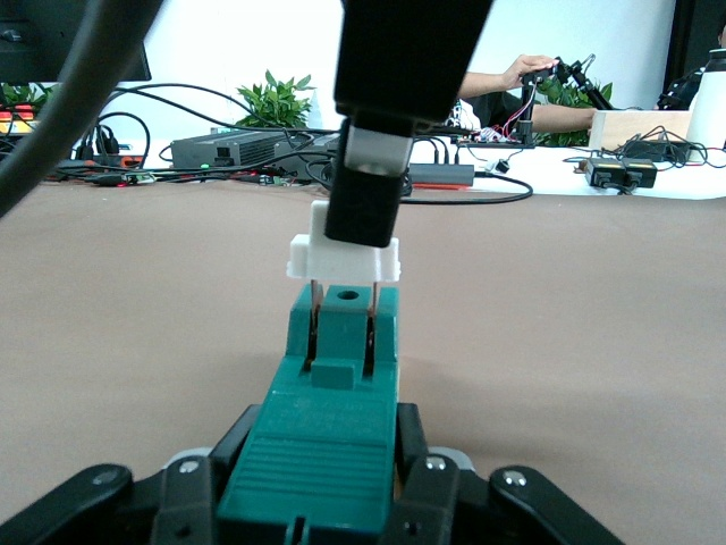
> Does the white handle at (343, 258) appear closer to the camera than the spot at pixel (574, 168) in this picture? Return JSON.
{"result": true}
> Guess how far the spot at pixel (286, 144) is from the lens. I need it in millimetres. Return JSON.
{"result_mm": 678}
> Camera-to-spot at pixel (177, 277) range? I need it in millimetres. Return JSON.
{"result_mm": 322}
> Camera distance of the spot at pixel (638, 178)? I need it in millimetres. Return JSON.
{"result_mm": 656}
